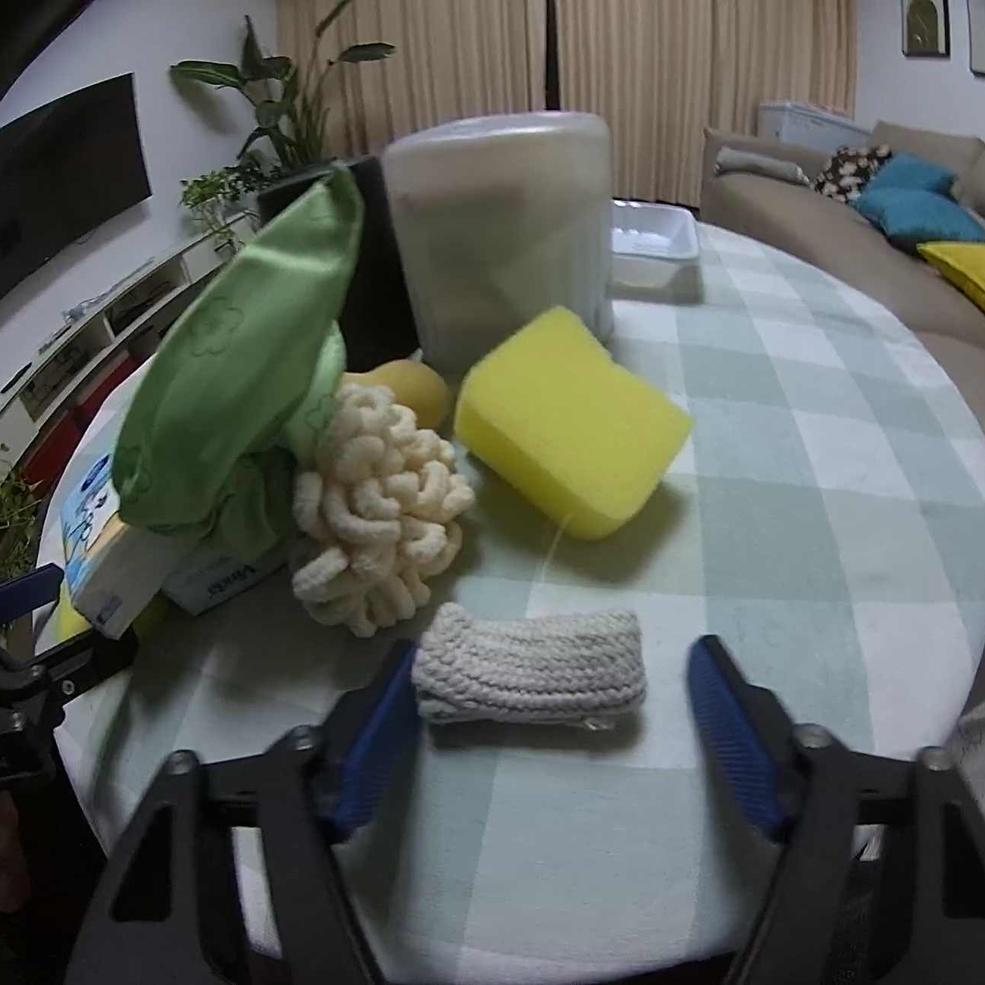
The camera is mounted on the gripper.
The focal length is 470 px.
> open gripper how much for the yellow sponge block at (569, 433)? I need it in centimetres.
6.5 centimetres
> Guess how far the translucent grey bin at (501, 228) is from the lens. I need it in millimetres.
152 millimetres
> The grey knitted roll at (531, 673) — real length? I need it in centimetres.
5.2 centimetres
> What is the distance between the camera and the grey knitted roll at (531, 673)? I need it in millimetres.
100 millimetres
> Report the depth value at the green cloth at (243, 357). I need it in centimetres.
7.6 centimetres
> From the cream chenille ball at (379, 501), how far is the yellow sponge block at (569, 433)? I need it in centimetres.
5.7 centimetres
